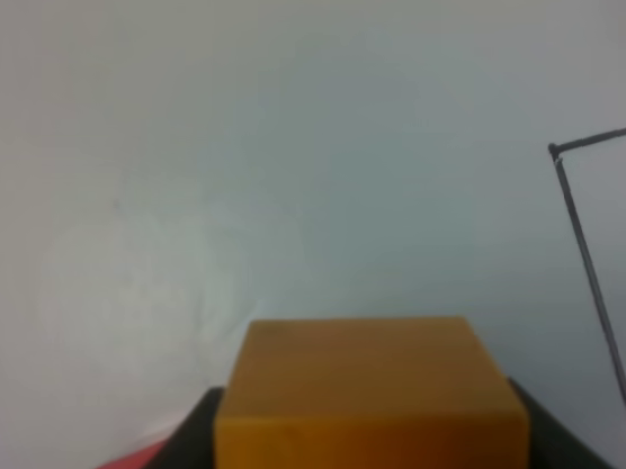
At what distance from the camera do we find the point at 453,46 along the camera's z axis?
227 millimetres

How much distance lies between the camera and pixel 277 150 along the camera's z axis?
0.223 metres

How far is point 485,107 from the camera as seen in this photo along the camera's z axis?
0.739ft

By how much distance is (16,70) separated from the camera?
225 millimetres

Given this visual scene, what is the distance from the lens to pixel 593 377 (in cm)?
21.6

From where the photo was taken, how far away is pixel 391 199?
22.2 centimetres

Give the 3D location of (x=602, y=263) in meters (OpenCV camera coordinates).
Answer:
(0.093, 0.009, 0.220)

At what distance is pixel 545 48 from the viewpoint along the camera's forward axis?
228 millimetres

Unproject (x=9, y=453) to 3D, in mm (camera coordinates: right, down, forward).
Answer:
(-91, 66, 211)

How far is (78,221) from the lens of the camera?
0.219 meters

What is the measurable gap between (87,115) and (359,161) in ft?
0.289

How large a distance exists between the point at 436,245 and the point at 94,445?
5.66 inches

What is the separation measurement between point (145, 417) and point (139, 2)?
133 millimetres

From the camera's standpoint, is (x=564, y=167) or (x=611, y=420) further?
(x=564, y=167)

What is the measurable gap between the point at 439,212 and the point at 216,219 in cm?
7.2

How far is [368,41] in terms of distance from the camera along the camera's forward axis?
0.227m

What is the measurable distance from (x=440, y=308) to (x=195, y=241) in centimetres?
8.1

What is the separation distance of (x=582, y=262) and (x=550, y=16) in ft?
0.271

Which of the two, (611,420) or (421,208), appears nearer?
(611,420)

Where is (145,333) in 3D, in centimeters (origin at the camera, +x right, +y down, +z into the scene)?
(-5.2, 3.1, 21.6)

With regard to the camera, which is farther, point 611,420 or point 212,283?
point 212,283
